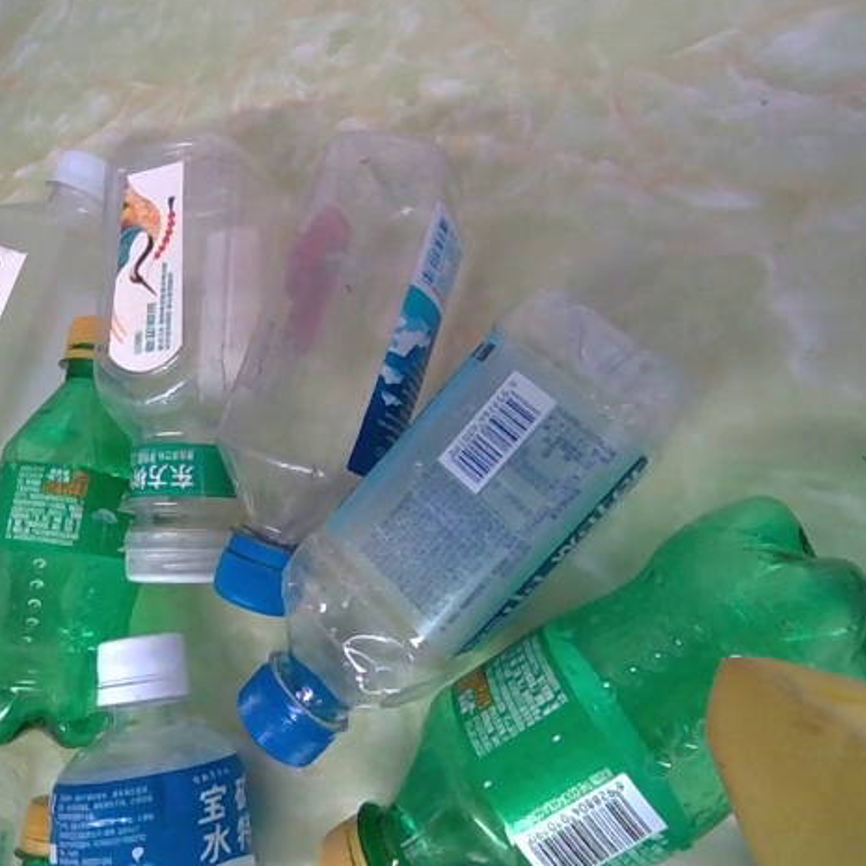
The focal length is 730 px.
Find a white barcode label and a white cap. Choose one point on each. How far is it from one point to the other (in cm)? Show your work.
White barcode label: at (509, 418), depth ≈ 19.6 cm
White cap: at (142, 669), depth ≈ 24.2 cm
Difference across the image ≈ 13.9 cm
Depth difference = 24.2 − 19.6 = 4.6 cm
Total distance = √(difference across the image² + depth difference²) = √(13.9² + 4.6²) = 14.6 cm
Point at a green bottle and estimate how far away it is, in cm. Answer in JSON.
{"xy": [58, 595], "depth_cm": 25.6}
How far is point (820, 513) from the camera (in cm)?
20.9
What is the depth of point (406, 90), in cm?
30.3
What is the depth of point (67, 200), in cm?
30.8
